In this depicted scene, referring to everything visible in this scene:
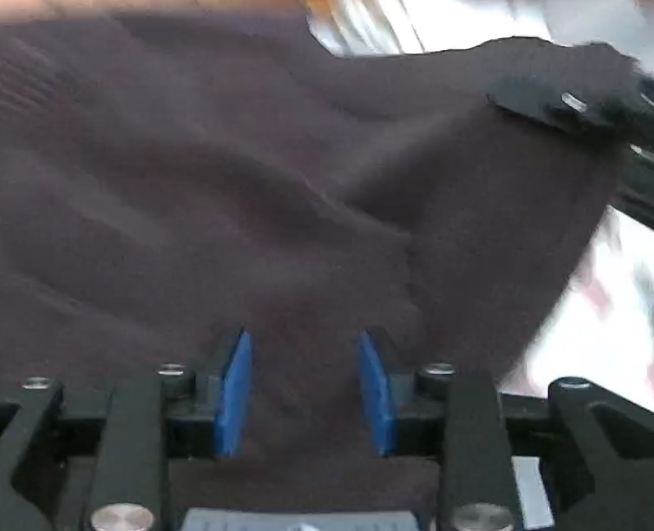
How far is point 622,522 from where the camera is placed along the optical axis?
6.1cm

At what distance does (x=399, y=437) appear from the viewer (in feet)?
0.333

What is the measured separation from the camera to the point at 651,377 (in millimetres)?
494

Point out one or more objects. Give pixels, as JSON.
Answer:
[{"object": "brown sweater", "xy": [46, 202]}]

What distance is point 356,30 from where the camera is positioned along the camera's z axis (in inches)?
21.09

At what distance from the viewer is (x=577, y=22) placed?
26.14 inches
